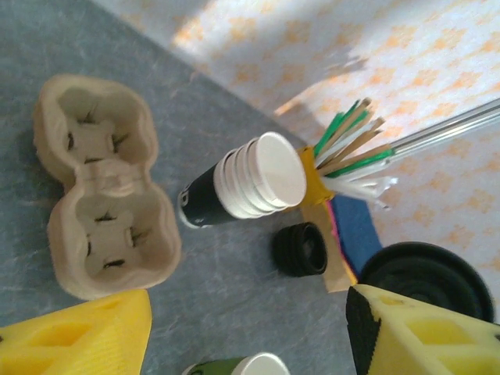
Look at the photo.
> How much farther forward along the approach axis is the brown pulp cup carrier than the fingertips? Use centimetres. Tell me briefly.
Around 18.3cm to go.
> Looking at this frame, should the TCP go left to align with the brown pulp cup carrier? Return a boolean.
True
